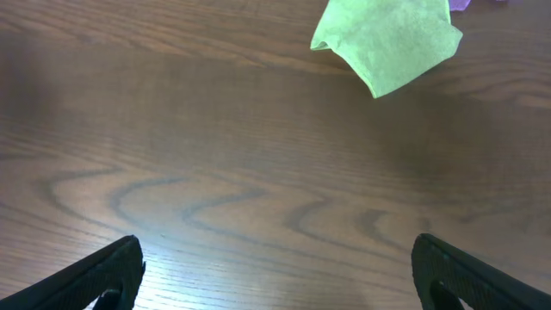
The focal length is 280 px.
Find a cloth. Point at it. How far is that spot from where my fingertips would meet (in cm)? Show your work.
Where the fingertips would meet: pixel (272, 256), depth ≈ 9.5 cm
Cloth: pixel (393, 37), depth ≈ 37.2 cm
Forward = object depth − fingertip depth = 37.2 − 9.5 = 27.7 cm
Right of the fingertips ≈ 16.1 cm
Down from the fingertips ≈ -19.1 cm
Distance = √(forward² + right² + down²) = √(27.7² + 16.1² + (-19.1)²) = 37.3 cm
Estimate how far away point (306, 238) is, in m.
0.357
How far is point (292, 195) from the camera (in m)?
0.368
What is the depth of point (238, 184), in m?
0.371
